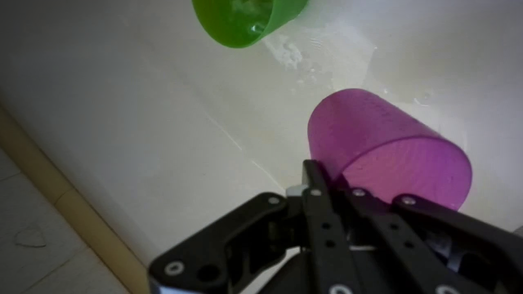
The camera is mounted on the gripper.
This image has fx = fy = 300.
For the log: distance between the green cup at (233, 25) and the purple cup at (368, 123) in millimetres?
163 mm
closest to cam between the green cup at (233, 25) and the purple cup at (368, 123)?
the purple cup
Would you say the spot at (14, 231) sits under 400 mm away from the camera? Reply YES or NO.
YES
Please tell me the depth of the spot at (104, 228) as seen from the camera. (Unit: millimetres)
293 mm
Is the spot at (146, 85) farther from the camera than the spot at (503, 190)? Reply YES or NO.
YES
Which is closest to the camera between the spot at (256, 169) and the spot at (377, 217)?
the spot at (377, 217)
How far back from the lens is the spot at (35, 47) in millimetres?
348 mm
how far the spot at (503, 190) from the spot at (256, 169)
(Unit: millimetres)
252 mm
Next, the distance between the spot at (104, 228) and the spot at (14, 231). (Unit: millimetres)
79 mm
